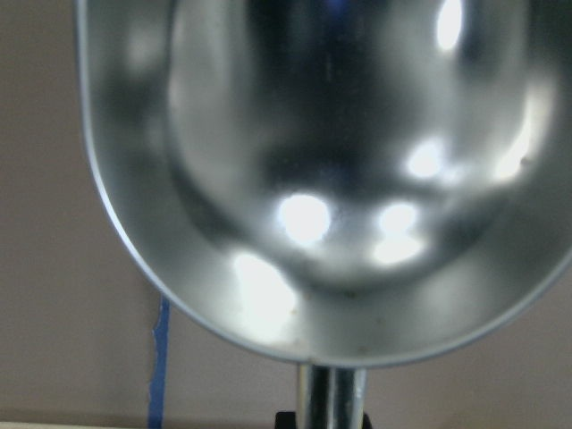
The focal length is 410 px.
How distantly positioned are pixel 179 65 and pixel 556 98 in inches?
4.10

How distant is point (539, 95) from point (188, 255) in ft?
0.349

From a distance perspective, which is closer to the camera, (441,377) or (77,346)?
(77,346)

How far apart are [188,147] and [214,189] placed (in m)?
0.014

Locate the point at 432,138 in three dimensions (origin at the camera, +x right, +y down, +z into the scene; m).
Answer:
(0.043, -0.022, 0.123)

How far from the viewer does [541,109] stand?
115mm

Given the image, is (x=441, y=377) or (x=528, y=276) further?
(x=441, y=377)

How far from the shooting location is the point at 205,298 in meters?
0.103

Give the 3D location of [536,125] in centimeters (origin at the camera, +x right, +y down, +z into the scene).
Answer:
(7.0, -2.5, 11.6)

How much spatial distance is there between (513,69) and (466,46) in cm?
1.5

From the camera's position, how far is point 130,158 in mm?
109

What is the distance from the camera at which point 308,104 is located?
0.122 metres

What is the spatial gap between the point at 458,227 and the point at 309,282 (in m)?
0.046

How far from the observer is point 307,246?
4.80 inches

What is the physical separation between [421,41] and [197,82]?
0.212 feet

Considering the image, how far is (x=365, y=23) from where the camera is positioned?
0.378ft

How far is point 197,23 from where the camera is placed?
0.113 metres

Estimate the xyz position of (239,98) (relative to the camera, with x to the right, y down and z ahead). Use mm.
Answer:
(-14, -33, 121)

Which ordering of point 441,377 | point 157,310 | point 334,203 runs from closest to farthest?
point 334,203 < point 157,310 < point 441,377

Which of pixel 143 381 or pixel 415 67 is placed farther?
pixel 143 381

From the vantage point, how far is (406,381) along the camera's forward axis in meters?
0.287

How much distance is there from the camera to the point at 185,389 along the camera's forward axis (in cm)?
27.6

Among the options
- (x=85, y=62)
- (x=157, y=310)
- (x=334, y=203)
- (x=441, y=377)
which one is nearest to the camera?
(x=85, y=62)
